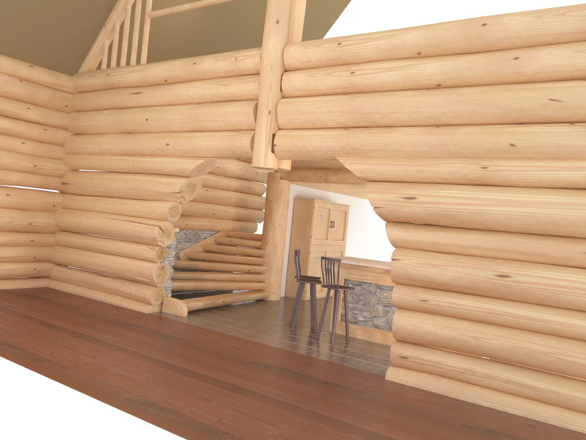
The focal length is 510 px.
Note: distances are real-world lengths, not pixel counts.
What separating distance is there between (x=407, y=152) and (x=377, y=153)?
0.41 meters

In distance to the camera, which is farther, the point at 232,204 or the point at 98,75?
the point at 232,204

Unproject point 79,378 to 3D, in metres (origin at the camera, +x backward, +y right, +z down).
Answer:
(-5.26, -2.21, 1.65)

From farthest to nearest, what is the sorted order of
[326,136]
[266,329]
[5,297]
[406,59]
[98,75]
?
[98,75] → [5,297] → [266,329] → [326,136] → [406,59]

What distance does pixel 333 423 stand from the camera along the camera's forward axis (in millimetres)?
4735

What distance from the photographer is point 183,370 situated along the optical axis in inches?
230

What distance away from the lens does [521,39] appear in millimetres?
5814

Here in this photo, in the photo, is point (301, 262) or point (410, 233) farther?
point (301, 262)

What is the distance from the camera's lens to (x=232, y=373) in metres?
5.92

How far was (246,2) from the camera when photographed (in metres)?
11.9

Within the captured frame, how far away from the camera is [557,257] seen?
5.48 meters

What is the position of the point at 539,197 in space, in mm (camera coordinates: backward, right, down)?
(-5506, 2673, -245)

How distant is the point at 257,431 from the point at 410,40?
4.95m

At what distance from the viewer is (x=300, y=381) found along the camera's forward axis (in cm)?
586

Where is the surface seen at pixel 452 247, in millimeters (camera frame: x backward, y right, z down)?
(-6109, 1926, 327)

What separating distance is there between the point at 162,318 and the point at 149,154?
2949 mm

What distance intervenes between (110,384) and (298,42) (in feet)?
17.5

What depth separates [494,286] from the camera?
571cm

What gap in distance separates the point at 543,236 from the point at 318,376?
3.03 m

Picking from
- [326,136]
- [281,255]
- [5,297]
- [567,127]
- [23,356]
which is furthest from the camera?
[281,255]

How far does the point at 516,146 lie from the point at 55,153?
8784 millimetres

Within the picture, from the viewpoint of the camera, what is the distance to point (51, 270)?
10.5 meters

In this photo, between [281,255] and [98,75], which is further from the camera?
[281,255]
